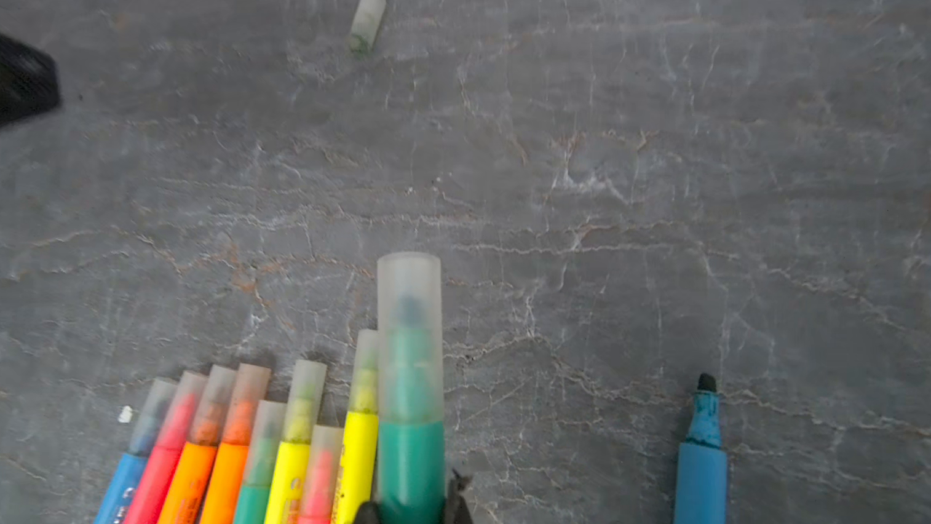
Determine the physical width of the cap @ (408, 270).

~1.4 centimetres

From where the camera stands, is the green pen @ (412, 491) or the blue pen @ (699, 507) closer?

The green pen

So how far away from us is the cap @ (408, 270) in this picture?

~9.5 centimetres

